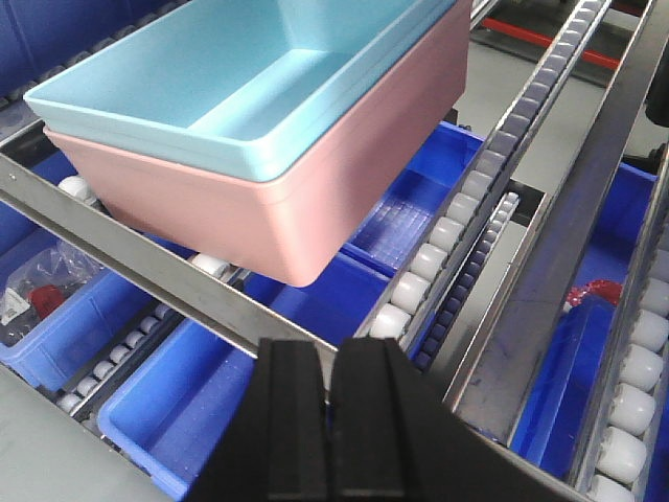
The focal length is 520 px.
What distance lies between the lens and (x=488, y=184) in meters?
0.466

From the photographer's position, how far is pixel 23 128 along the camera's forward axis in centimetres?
53.9

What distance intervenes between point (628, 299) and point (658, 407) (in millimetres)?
91

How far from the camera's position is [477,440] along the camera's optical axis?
0.077m

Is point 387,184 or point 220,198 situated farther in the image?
point 387,184

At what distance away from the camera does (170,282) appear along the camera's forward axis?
0.421 m

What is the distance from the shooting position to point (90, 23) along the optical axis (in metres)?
0.662

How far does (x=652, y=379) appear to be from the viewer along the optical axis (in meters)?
0.340

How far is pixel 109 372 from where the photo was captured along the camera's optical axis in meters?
0.952

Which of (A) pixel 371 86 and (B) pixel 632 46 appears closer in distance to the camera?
(A) pixel 371 86

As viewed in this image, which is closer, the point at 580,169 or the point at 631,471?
the point at 631,471

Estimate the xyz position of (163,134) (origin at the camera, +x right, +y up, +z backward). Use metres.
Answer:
(-0.106, 0.062, -0.325)

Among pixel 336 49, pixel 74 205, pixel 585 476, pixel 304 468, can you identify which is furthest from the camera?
pixel 336 49

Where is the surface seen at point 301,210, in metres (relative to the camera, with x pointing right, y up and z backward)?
(-0.021, 0.015, -0.342)

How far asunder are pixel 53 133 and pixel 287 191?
0.702 ft

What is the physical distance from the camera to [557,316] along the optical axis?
35.0 cm

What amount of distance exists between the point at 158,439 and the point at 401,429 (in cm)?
86.3

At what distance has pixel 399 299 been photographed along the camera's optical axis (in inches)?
15.25

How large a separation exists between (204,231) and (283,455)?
12.99 inches

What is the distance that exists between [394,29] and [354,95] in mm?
60

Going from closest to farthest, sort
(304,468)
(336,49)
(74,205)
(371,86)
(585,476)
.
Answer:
(304,468), (585,476), (371,86), (74,205), (336,49)

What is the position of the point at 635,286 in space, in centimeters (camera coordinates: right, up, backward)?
(23.0, -4.0, -39.9)

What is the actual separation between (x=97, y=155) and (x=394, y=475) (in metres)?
0.377
